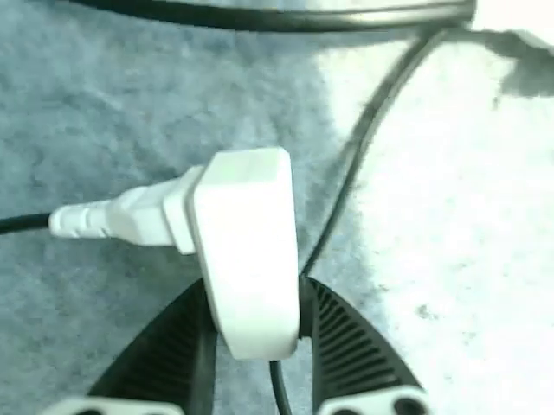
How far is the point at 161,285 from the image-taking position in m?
0.15

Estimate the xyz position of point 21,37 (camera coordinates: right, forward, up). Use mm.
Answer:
(-79, 116, 51)

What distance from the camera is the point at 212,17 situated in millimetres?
104

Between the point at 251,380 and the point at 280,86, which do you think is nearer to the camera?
the point at 280,86

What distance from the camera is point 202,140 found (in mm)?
132

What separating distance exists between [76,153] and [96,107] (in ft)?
0.06

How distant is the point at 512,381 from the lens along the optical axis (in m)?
0.19

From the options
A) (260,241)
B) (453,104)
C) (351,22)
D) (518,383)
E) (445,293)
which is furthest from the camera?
(518,383)

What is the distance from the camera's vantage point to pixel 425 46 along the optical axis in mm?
129

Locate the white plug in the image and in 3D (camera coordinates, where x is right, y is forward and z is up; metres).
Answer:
[247,260], at (-0.009, 0.092, -0.012)

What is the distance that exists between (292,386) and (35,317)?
109mm

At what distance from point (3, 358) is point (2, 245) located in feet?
0.17

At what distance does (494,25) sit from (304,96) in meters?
0.06

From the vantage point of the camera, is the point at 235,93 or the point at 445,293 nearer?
the point at 235,93

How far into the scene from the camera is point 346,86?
0.13m

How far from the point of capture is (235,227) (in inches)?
3.46

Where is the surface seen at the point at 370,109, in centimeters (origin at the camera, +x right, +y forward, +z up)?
(2.9, 13.5, 3.4)

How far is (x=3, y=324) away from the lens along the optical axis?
0.15m
